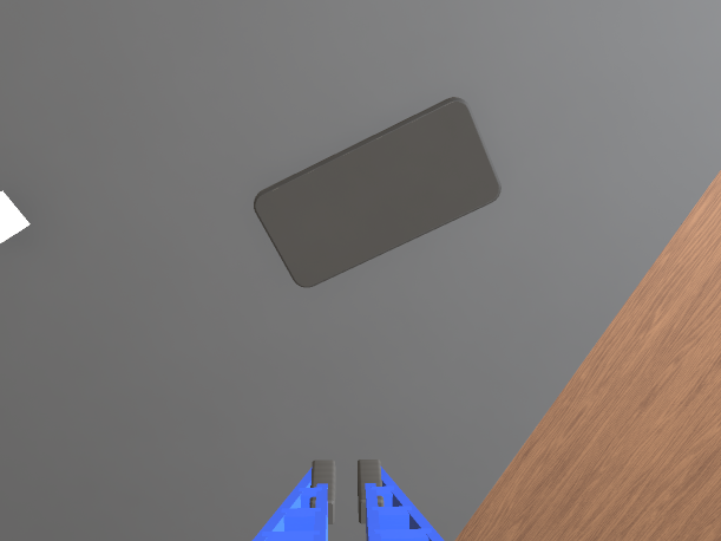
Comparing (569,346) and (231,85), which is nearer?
(231,85)

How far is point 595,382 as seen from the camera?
1.375 meters

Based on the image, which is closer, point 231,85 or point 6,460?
point 231,85

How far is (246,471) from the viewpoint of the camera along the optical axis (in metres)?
0.455

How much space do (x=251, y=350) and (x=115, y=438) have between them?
0.121 m

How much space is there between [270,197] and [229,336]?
102 mm

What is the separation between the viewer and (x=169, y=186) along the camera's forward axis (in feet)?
1.243

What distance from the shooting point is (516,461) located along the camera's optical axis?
1.438m

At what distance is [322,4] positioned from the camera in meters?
0.348

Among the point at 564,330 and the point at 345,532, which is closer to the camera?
the point at 564,330

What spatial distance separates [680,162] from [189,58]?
305mm

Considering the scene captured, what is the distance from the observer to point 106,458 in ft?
1.460

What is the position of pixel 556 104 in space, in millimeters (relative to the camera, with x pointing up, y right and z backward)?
(99, 117, -375)

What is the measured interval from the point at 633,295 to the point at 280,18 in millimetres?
1153

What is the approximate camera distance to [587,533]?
152.6 centimetres

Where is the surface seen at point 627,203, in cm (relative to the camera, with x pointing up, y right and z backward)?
(4.3, 17.0, -39.9)

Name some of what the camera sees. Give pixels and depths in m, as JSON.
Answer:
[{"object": "phone", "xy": [379, 193], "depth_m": 0.379}]

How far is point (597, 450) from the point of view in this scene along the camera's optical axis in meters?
1.440
